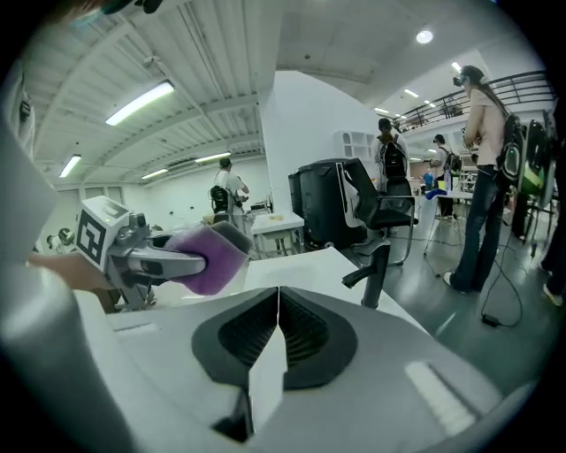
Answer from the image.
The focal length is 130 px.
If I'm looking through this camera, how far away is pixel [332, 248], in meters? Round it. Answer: roughly 0.62 m
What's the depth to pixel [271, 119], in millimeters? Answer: roughly 1640 mm
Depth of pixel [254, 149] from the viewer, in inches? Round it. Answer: roughly 172 in
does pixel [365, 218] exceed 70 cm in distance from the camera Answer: yep
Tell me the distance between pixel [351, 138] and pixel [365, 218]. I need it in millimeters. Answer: roughly 2249 mm
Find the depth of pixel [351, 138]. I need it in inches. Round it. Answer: roughly 92 in
